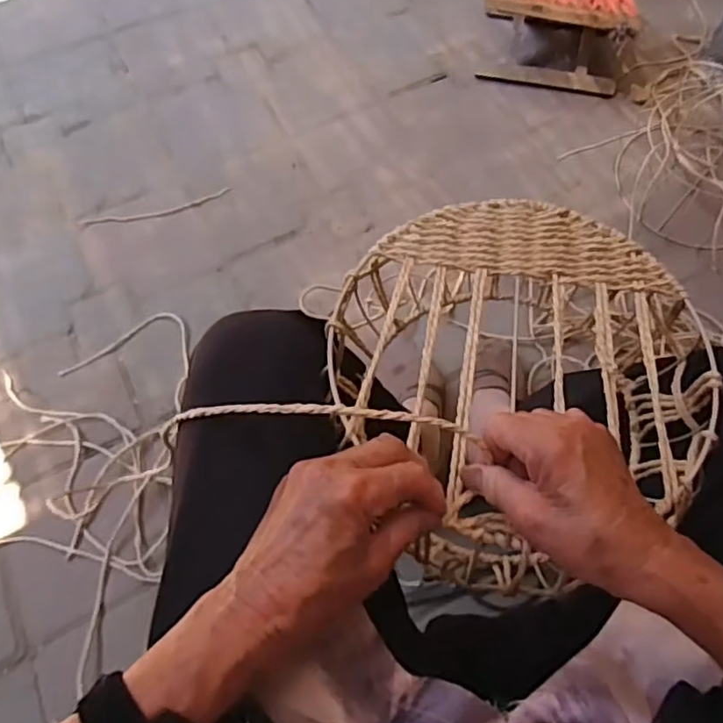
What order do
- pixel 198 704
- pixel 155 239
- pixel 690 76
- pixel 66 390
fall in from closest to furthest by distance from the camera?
pixel 198 704
pixel 66 390
pixel 155 239
pixel 690 76

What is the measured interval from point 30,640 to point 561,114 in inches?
47.11

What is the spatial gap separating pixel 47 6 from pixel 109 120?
1.179 ft

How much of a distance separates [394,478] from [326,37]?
1.213m

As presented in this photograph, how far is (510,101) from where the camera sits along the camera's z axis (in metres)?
1.182

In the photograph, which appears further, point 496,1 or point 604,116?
point 604,116

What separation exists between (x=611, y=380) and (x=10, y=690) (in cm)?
80.5

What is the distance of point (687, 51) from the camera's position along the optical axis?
4.071 ft

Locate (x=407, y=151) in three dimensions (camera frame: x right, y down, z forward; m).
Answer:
(0.092, -0.410, 1.154)

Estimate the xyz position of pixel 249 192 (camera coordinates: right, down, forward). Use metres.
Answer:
(-0.194, -0.308, 1.104)

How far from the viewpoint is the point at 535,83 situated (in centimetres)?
118.7

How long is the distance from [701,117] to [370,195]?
2.332 ft

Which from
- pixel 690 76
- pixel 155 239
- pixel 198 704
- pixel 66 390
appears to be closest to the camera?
pixel 198 704

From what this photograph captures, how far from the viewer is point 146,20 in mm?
1282

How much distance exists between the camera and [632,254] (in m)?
0.484

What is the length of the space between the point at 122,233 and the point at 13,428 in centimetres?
34.8

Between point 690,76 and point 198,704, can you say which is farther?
point 690,76

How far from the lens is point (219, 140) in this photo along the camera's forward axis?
3.813 feet

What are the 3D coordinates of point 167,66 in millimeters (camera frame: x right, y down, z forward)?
(-385, -599, 1232)

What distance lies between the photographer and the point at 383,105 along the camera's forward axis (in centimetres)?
120.1

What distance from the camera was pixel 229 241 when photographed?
1.057 metres

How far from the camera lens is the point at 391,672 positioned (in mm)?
385

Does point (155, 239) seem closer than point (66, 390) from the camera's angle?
No
